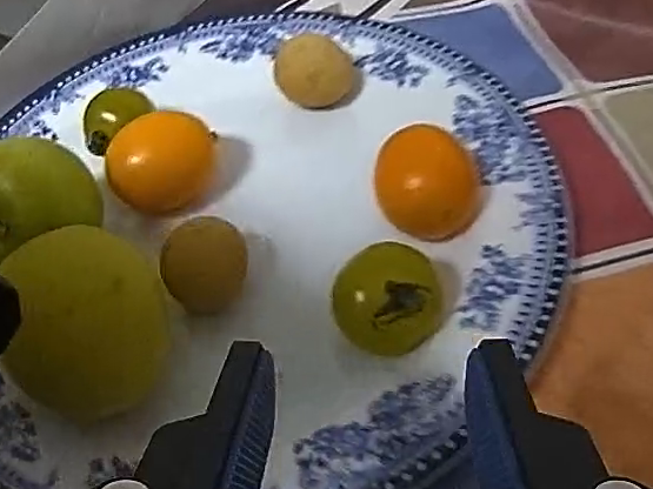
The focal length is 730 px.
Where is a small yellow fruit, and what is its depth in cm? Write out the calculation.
Pixel: (315, 75)
Endpoints: (273, 71), (355, 71)
Span in pixels = 355 - 273 = 82 px
True span ≈ 3.0 cm
Distance = focal length · true span / span in pixels = 730 · 3.0 / 82 = 26.7 cm
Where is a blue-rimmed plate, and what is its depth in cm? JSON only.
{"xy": [361, 426], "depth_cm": 17.2}
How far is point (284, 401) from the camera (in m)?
0.18
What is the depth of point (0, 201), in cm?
19.3
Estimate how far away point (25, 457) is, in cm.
16.8
